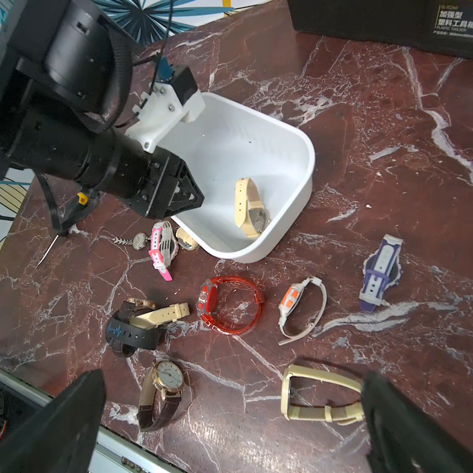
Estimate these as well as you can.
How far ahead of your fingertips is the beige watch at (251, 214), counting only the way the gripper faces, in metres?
0.236 m
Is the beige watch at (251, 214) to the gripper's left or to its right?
right
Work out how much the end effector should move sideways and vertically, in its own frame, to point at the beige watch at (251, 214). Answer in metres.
right: 0.026 m and down: 0.038 m
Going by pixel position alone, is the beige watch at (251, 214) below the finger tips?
no
